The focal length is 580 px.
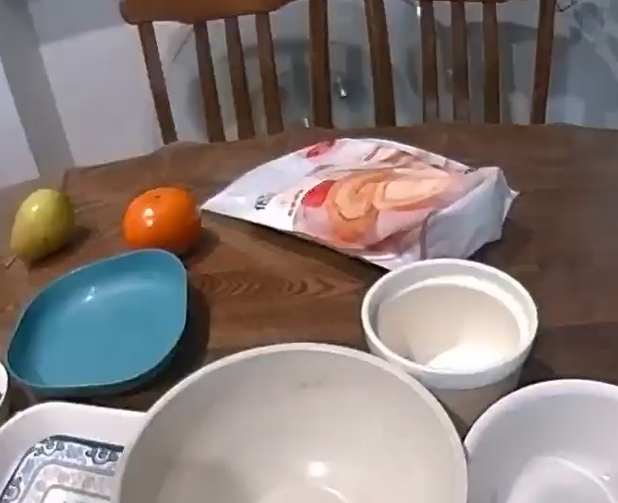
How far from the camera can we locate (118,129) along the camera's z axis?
1.488 metres

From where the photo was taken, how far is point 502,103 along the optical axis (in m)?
1.304

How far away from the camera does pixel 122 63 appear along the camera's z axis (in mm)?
1384

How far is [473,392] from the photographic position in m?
0.246

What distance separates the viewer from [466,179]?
37.6 cm

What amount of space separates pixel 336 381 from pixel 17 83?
133.8cm

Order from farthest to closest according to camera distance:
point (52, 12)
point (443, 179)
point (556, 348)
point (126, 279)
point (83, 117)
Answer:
point (83, 117) → point (52, 12) → point (126, 279) → point (443, 179) → point (556, 348)

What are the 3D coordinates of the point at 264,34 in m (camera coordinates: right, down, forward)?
(-0.097, -0.455, 1.157)

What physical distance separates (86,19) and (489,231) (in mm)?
1284

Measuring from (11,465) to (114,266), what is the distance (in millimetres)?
168

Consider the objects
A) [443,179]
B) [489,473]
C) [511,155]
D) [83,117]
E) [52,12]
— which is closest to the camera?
[489,473]

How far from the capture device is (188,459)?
0.799 ft

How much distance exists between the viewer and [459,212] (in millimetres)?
362

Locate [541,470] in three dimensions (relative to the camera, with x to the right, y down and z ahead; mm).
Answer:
(110, 99, 245)

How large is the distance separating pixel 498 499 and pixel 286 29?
3.961ft

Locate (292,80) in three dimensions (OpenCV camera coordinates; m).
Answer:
(-0.042, -0.401, 1.319)

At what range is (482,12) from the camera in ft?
3.751

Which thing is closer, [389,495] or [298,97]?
[389,495]

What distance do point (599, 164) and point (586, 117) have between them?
39.22 inches

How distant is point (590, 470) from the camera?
0.240 m

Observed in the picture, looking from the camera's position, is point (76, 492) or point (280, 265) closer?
point (76, 492)

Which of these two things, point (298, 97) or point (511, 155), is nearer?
point (511, 155)

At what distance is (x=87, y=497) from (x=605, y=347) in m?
0.314
